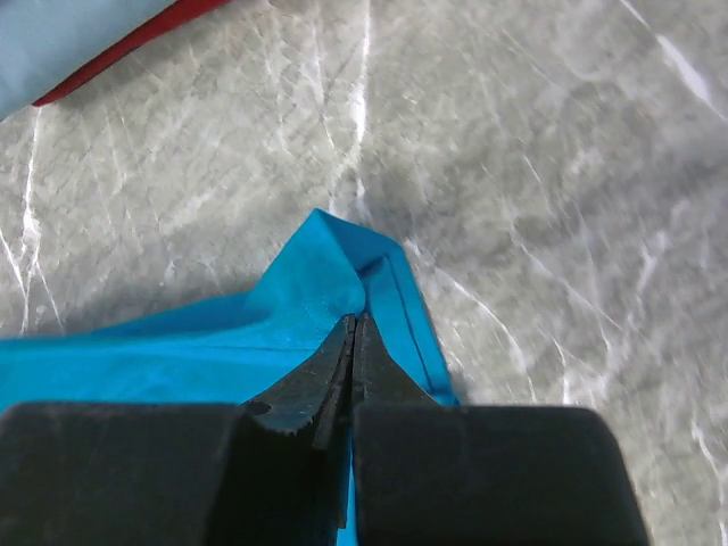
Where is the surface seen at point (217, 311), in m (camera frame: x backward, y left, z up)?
(-0.248, 0.086, -0.022)

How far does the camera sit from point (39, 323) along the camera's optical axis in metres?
0.29

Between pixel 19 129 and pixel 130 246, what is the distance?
0.10m

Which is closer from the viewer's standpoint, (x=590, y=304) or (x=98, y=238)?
(x=590, y=304)

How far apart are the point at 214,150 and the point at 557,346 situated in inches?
7.78

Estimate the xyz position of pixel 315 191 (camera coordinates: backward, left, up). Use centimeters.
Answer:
(-22.4, 2.9, 3.9)

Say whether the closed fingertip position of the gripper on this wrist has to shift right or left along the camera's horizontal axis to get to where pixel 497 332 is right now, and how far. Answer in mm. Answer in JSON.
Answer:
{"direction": "right", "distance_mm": 64}

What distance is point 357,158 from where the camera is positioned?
21.5cm

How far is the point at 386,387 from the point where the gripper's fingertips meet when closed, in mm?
63

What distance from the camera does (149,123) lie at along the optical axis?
0.24 metres

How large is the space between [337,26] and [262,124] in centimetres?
5.9

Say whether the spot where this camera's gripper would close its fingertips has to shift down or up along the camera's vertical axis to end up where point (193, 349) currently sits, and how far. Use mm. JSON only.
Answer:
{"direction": "down", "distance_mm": 26}

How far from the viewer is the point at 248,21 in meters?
0.22

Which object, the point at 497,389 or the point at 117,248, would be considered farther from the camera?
the point at 117,248

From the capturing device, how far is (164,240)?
0.25 metres

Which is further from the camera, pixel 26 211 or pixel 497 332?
pixel 26 211

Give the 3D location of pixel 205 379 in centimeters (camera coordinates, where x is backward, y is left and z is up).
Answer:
(-25.5, 9.6, -6.2)

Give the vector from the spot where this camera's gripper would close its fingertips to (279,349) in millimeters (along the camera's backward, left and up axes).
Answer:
(-79, 43, -22)

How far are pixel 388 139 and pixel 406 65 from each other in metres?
0.03

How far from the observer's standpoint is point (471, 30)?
0.632ft

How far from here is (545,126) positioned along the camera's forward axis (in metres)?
0.19

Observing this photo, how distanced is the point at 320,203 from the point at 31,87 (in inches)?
5.74

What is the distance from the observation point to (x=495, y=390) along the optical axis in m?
0.22

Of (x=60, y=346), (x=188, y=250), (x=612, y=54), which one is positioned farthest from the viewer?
(x=60, y=346)

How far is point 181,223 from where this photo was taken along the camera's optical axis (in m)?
0.25

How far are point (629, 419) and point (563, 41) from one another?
169mm

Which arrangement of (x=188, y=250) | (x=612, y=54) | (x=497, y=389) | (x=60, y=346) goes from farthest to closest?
(x=60, y=346) → (x=188, y=250) → (x=497, y=389) → (x=612, y=54)
